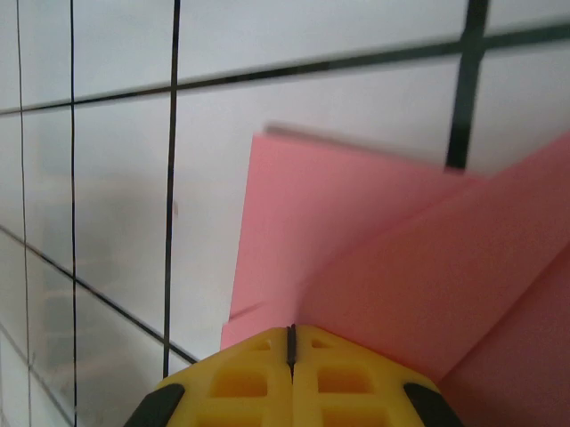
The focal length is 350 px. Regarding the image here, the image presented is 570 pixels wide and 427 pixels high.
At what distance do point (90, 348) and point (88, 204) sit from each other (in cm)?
8.1

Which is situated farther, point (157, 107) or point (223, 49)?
point (157, 107)

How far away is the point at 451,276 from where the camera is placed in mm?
68

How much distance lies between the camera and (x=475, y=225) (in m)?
0.06

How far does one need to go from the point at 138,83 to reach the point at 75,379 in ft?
0.61

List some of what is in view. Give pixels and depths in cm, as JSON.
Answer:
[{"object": "worktop", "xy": [98, 178], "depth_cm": 17.5}, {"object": "pink paper", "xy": [374, 239], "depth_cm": 7.8}]

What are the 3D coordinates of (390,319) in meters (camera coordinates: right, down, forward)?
(0.023, 0.022, 0.076)

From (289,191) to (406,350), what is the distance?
4.7cm

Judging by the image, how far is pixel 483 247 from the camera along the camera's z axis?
64mm

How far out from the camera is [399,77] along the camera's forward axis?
7.5cm

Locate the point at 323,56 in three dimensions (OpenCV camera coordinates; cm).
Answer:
(1.0, -4.0, 8.6)

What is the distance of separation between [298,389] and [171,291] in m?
0.09

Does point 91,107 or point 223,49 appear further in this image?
point 91,107

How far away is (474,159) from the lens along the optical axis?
6.6 centimetres

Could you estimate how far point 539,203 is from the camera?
2.28 inches

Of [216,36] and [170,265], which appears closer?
[216,36]

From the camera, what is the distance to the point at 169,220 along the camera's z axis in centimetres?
13.5

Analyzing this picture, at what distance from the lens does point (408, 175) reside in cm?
7.2
